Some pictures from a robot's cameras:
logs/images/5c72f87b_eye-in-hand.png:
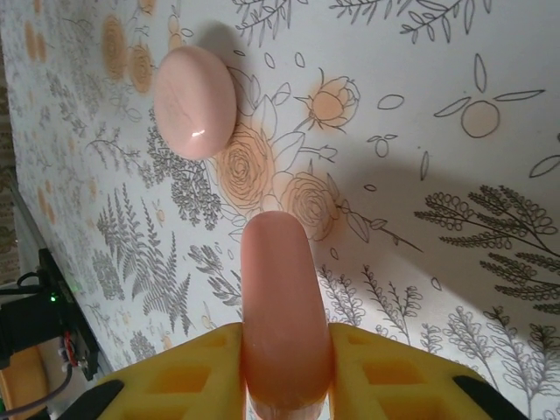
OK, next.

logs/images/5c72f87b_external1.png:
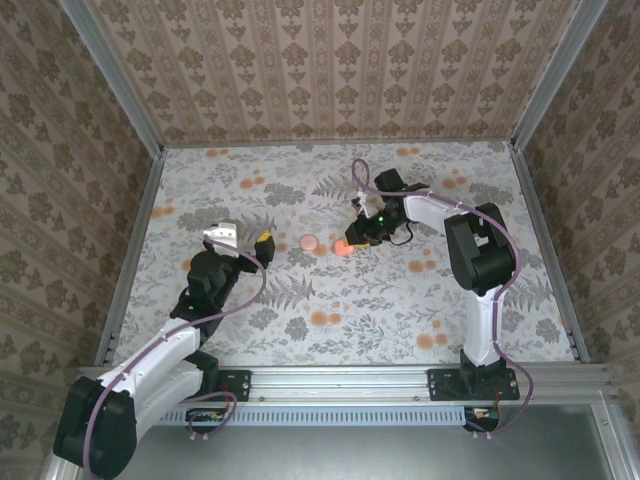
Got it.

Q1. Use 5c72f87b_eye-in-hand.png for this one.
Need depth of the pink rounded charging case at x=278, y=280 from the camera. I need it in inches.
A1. 3.4

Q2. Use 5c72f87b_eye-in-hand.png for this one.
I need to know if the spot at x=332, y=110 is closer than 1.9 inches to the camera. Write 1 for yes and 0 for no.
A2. 0

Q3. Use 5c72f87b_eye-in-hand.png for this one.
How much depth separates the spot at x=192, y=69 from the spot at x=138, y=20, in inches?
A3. 2.4

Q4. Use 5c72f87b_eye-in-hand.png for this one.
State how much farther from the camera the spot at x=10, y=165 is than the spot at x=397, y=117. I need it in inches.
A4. 19.7

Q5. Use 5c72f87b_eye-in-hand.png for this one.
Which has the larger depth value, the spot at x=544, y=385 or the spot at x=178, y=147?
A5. spot at x=178, y=147

